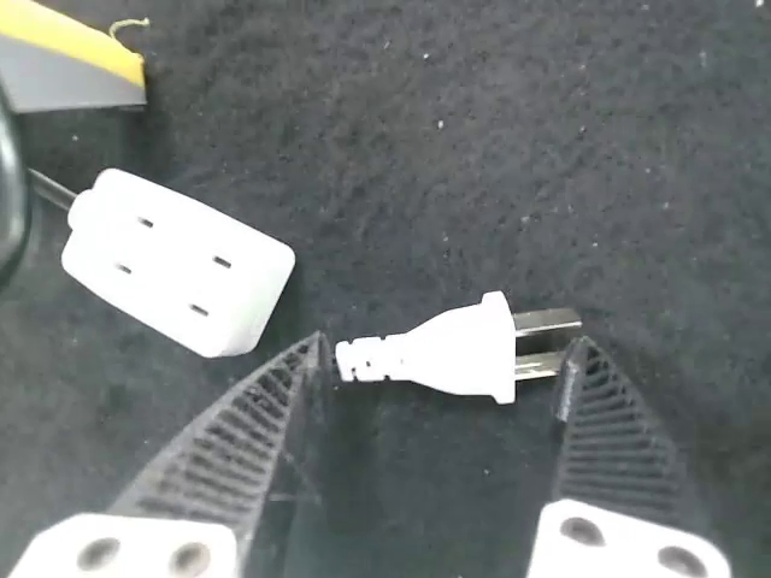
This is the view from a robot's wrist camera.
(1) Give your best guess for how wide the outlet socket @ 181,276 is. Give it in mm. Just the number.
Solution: 30
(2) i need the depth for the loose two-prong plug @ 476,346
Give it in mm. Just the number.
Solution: 118
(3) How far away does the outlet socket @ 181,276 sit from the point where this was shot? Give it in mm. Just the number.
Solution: 121
